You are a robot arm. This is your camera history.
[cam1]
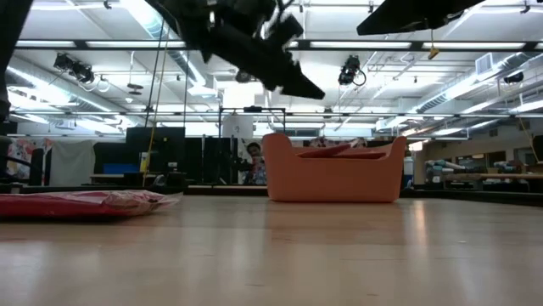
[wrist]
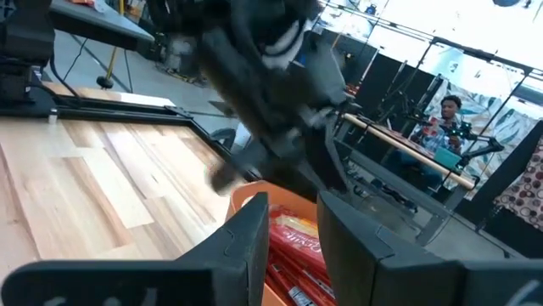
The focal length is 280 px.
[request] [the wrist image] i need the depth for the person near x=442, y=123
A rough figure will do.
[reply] Roughly 3.1m
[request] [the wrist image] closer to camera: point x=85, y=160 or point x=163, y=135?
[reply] Point x=85, y=160
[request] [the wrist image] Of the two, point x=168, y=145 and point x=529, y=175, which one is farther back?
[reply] Point x=529, y=175
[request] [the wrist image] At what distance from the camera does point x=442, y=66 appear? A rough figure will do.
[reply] Roughly 3.6m
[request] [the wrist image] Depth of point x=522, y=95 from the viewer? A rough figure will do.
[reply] Roughly 3.3m
